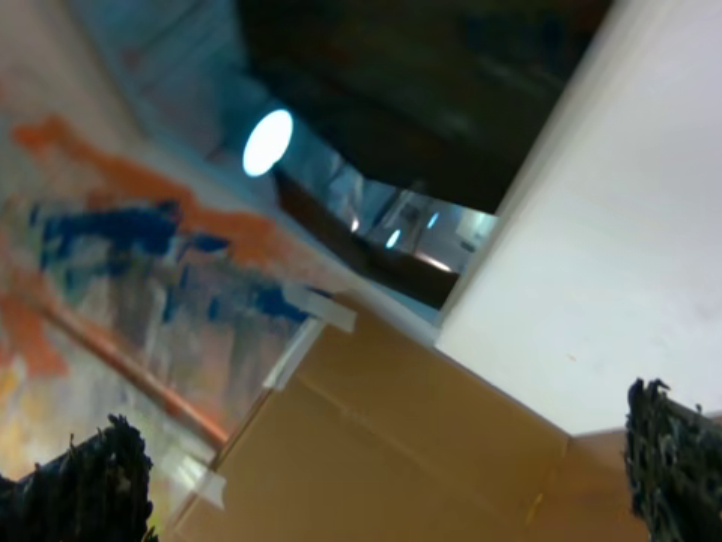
I'd like the distance from the camera to point column 232, row 342.
approx. 110.1cm
Distance of point column 148, row 357 from the lens?
approx. 108.1cm
Tell which is farther away: point column 418, row 371 or point column 615, row 166.
point column 418, row 371
Point column 63, row 213 and point column 536, row 280: which one is nearer to the camera?
point column 536, row 280
What is the true 3D distance from point column 615, row 166 to point column 418, row 371?
approx. 74.0cm
distance camera point column 400, row 339
approx. 111.6cm
how far point column 148, row 357 from point column 400, row 339
approx. 56.3cm
